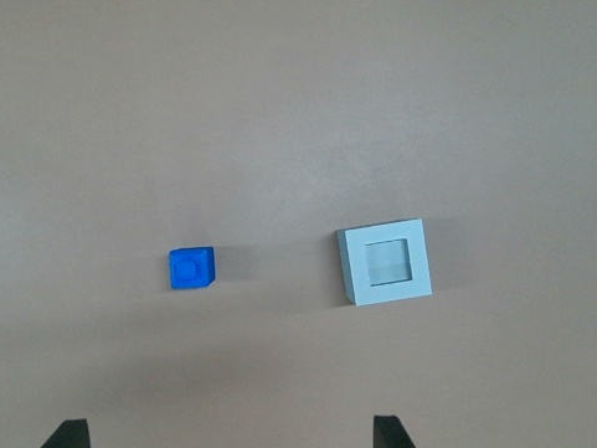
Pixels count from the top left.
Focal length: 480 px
Q1. Find the depth of the point at (467, 139). Roughly is fine.
A1. Around 65 cm.

Q2. Estimate the distance that separates the point at (106, 30) and the point at (534, 175). Roughly is fine.
A2. approx 60 cm

Q3. How far back from the lens is the point at (416, 61)? Roughly is fine.
A3. 65 cm from the camera.

